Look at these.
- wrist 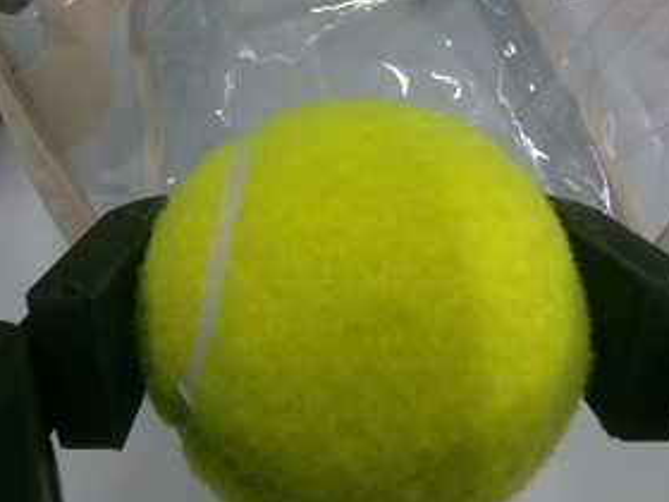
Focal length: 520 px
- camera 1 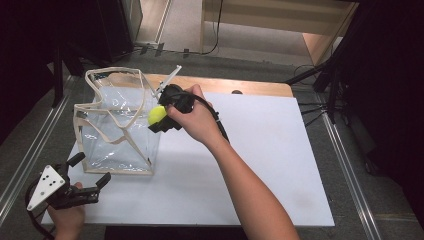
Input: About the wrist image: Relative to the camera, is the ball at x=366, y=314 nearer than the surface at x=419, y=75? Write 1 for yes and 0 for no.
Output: 1
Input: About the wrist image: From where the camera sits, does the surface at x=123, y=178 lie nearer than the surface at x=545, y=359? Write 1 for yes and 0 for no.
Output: 0
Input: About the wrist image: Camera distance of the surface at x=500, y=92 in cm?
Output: 31
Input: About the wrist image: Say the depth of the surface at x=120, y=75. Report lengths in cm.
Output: 31
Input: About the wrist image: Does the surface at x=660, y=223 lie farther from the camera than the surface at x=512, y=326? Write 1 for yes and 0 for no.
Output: 1
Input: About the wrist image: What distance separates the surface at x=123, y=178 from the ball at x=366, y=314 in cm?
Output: 27
